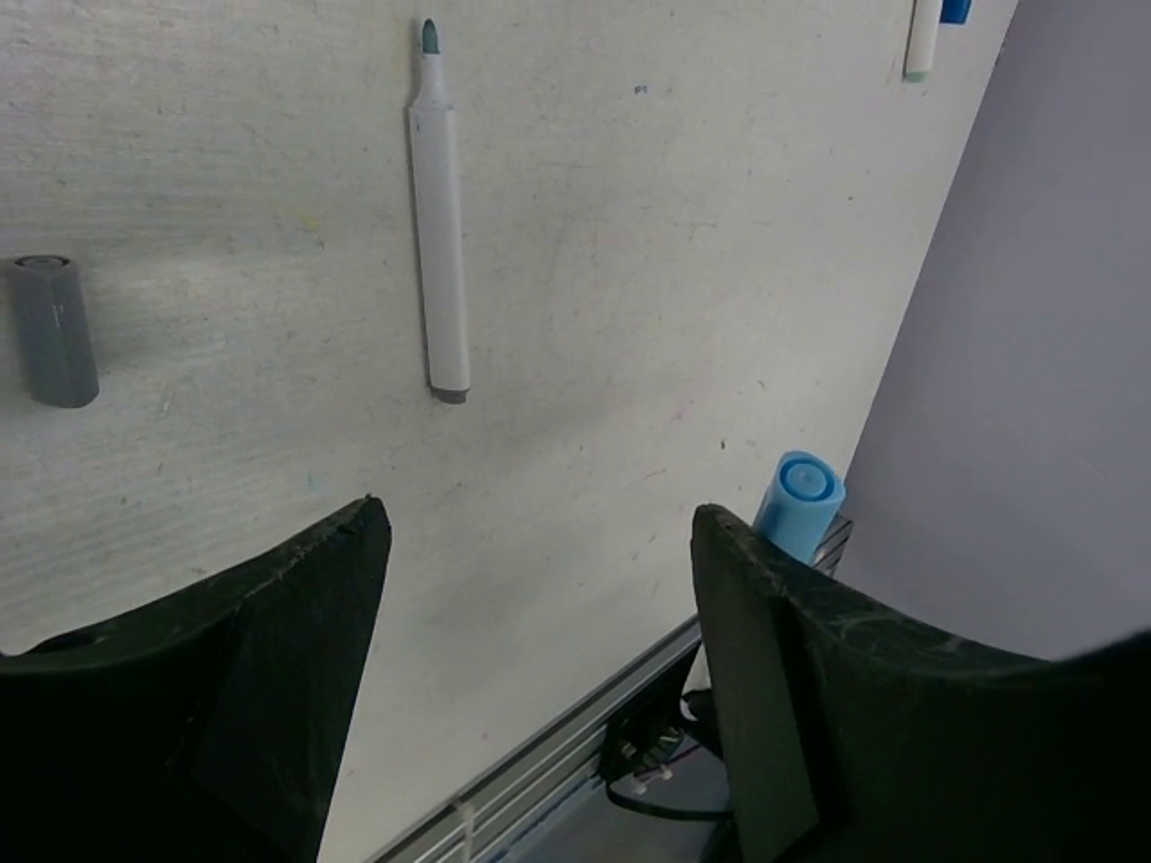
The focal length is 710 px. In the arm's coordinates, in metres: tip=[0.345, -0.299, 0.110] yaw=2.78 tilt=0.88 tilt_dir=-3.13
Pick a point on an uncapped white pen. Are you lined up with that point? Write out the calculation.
Uncapped white pen: pixel (437, 216)
Spot straight below the gripper: (301, 374)
Gap right in the picture: about 0.046 m
Gap up in the picture: about 0.037 m
Picture right, in the arm's axes = (cos(yaw), sin(yaw)) = (cos(2.78), sin(2.78)) = (-0.935, 0.354)
Picture up, in the arm's axes = (-sin(yaw), cos(yaw)) = (-0.354, -0.935)
Move = gap right * picture right + gap up * picture up = 0.046 * (-0.935, 0.354) + 0.037 * (-0.354, -0.935) = (-0.056, -0.018) m
Goal = tip + move = (0.345, -0.299) + (-0.056, -0.018) = (0.289, -0.317) m
Distance to move = sqrt((-0.056)^2 + (-0.018)^2) = 0.059 m
Lined up (within 0.02 m)? 0.059 >= 0.02, so no
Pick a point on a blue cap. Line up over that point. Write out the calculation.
Blue cap: pixel (797, 504)
Spot straight below the gripper: (301, 374)
Gap right in the picture: about 0.014 m
Gap up in the picture: about 0.021 m (measured parallel to the ground, though from here the point appears below the landing spot)
Picture right, in the arm's axes = (cos(yaw), sin(yaw)) = (cos(2.78), sin(2.78)) = (-0.935, 0.354)
Picture up, in the arm's axes = (-sin(yaw), cos(yaw)) = (-0.354, -0.935)
Move = gap right * picture right + gap up * picture up = 0.014 * (-0.935, 0.354) + 0.021 * (-0.354, -0.935) = (-0.021, -0.015) m
Goal = tip + move = (0.345, -0.299) + (-0.021, -0.015) = (0.324, -0.314) m
Distance to move = sqrt((-0.021)^2 + (-0.015)^2) = 0.026 m
Lined up to begin with (within 0.02 m)? 0.026 >= 0.02, so no
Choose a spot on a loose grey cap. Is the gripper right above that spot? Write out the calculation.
Loose grey cap: pixel (54, 329)
Spot straight below the gripper: (301, 374)
Gap right in the picture: about -0.053 m
Gap up in the picture: about 0.036 m
Picture right, in the arm's axes = (cos(yaw), sin(yaw)) = (cos(2.78), sin(2.78)) = (-0.935, 0.354)
Picture up, in the arm's axes = (-sin(yaw), cos(yaw)) = (-0.354, -0.935)
Move = gap right * picture right + gap up * picture up = -0.053 * (-0.935, 0.354) + 0.036 * (-0.354, -0.935) = (0.037, -0.052) m
Goal = tip + move = (0.345, -0.299) + (0.037, -0.052) = (0.382, -0.351) m
Distance to move = sqrt(0.037^2 + (-0.052)^2) = 0.064 m
Lined up (within 0.02 m)? 0.064 >= 0.02, so no
